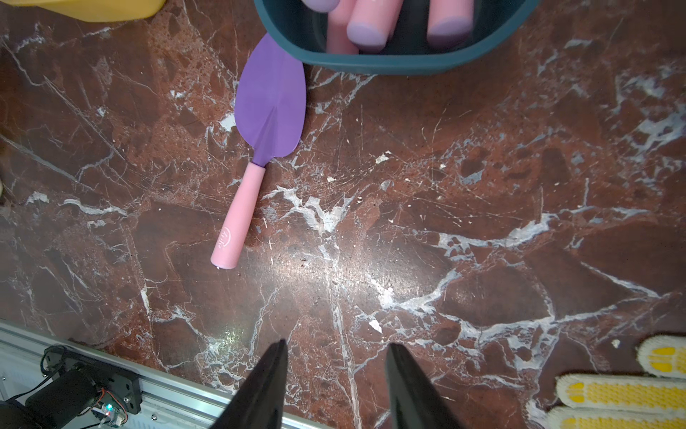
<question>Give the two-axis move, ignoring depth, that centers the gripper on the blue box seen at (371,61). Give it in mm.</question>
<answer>19 mm to the right / 100 mm up.</answer>
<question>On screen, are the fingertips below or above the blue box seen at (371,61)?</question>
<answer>Below.</answer>
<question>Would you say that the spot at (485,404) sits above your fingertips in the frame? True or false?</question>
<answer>False.</answer>
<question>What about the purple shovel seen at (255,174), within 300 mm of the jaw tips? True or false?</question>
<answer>True.</answer>
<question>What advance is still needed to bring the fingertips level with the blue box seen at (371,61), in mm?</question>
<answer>About 101 mm.</answer>
